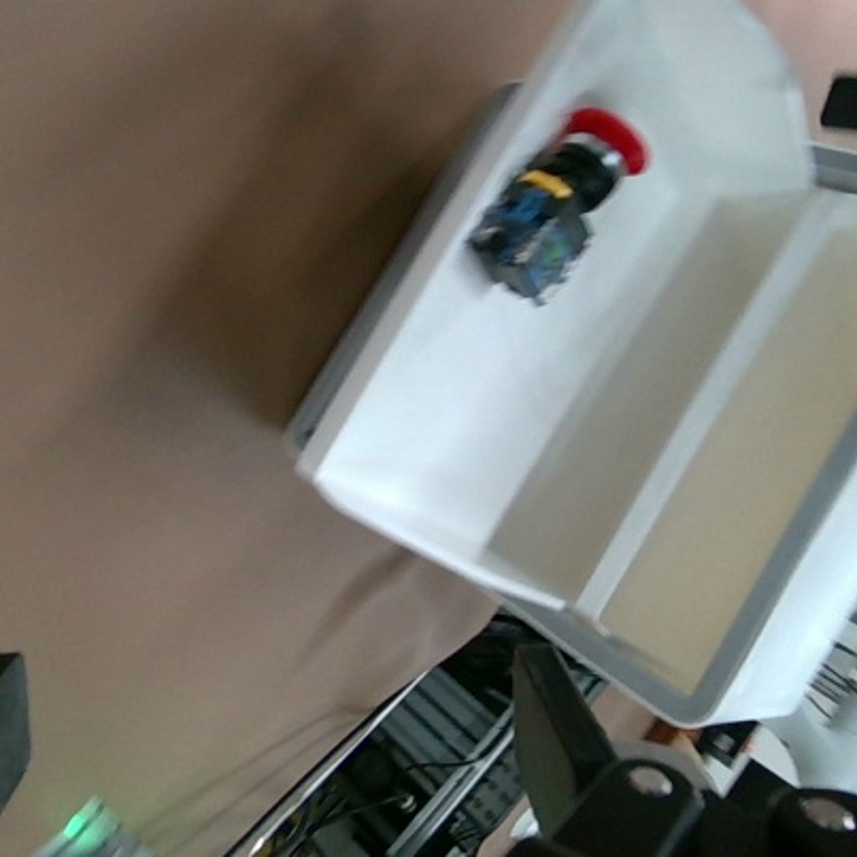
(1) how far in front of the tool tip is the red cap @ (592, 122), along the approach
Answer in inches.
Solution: 7.6
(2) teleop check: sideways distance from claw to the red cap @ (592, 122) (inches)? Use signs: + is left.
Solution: -4.7
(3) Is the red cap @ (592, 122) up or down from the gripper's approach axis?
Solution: up
